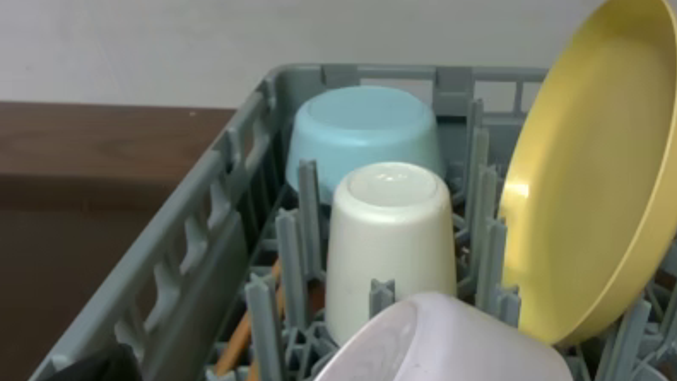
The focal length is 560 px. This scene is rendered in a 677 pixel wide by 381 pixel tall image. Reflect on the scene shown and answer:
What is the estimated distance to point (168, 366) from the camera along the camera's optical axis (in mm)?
263

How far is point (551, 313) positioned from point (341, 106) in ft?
0.65

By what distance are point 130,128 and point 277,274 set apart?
1.123ft

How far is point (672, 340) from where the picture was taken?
288 mm

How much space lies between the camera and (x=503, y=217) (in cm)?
34.8

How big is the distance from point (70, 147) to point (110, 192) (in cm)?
12.3

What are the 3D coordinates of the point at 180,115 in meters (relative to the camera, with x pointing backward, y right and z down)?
(-0.634, -0.171, -0.083)

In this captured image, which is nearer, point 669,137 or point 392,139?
point 669,137

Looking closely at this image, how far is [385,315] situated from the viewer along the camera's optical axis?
19.7 cm

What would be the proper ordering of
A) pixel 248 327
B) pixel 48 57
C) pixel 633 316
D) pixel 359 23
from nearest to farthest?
pixel 633 316, pixel 248 327, pixel 359 23, pixel 48 57

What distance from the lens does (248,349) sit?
12.40 inches

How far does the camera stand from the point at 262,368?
0.27 metres

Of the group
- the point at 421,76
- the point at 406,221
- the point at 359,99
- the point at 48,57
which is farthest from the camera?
the point at 48,57

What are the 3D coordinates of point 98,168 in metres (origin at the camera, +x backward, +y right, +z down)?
(-0.539, -0.219, -0.021)

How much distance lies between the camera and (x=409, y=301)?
18.9 centimetres

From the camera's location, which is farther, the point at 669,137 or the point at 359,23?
the point at 359,23

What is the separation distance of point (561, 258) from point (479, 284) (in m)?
0.05

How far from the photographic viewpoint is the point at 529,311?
30.5cm

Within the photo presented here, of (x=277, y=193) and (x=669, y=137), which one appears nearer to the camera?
(x=669, y=137)

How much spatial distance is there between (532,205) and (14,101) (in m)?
0.62

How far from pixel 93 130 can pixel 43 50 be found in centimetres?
12.7

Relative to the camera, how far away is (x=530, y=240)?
337 millimetres

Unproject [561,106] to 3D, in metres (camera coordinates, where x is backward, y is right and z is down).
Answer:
(-0.331, 0.139, -0.052)
